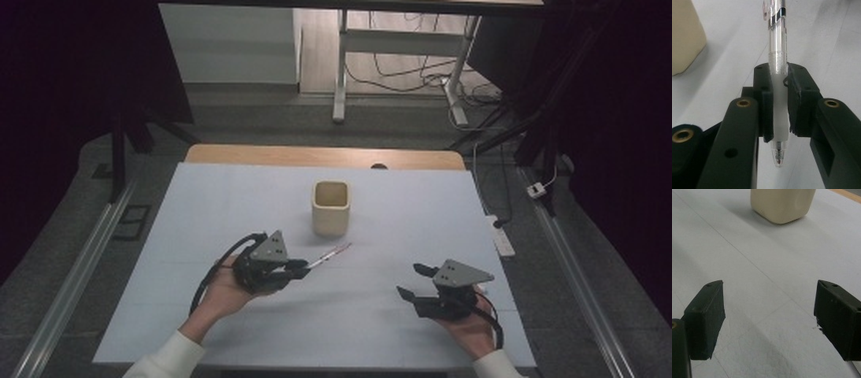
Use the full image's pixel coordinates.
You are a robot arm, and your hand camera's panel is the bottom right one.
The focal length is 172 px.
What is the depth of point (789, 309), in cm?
16.9
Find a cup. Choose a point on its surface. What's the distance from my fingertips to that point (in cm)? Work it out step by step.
Where the fingertips would meet: at (767, 296), depth ≈ 11.2 cm
Cup: at (782, 202), depth ≈ 23.4 cm
Forward = object depth - fingertip depth = 23.4 - 11.2 = 12.2 cm
Right of the fingertips ≈ 3.0 cm
Down from the fingertips ≈ -11.9 cm
Straight-line distance = √(forward² + right² + down²) = √(12.2² + 3.0² + (-11.9)²) = 17.3 cm
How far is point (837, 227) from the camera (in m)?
0.28
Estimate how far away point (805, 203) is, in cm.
25.7
